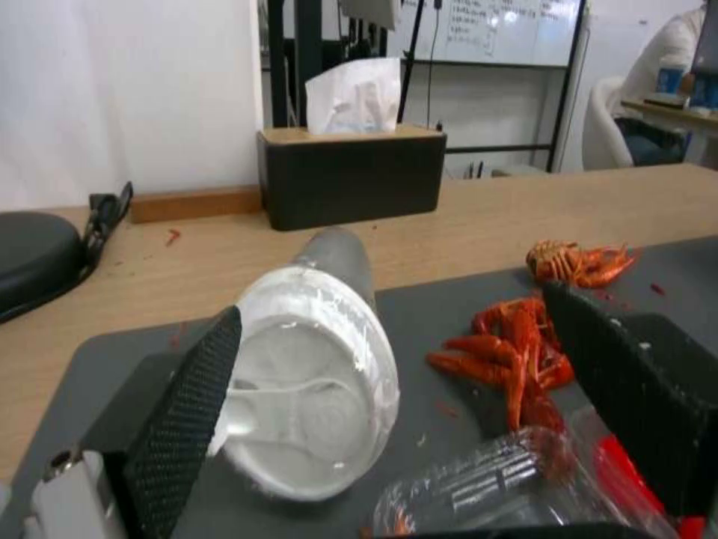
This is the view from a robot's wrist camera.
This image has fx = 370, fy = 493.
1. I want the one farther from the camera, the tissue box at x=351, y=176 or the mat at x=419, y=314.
The tissue box
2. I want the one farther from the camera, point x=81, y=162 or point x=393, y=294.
Point x=81, y=162
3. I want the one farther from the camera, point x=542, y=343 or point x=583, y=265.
Point x=583, y=265
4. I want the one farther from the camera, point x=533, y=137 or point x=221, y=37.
Point x=533, y=137
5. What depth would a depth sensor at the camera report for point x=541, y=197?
56.4 cm
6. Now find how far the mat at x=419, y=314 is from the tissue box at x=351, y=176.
18.0 cm
